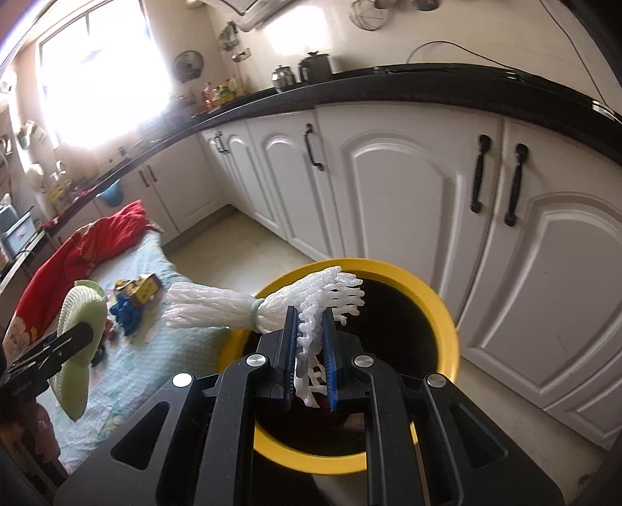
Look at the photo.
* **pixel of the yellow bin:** (x=447, y=323)
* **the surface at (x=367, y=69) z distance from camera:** 760 millimeters.
